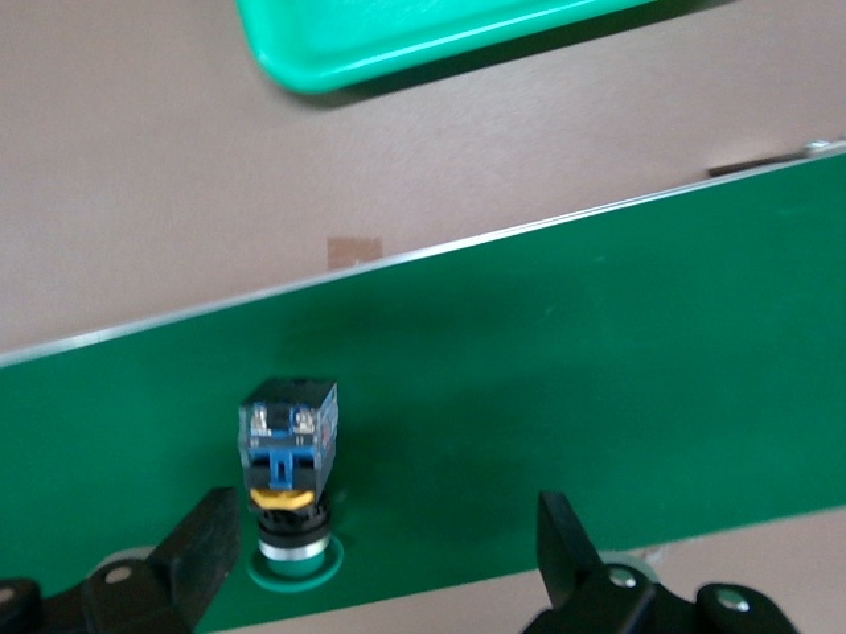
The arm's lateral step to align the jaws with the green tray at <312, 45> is 4.3 cm to the left.
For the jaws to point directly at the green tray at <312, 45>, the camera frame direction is up.
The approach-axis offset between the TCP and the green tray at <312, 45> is 10.4 cm.
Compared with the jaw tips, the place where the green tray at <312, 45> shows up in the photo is higher.
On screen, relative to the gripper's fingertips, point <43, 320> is higher.
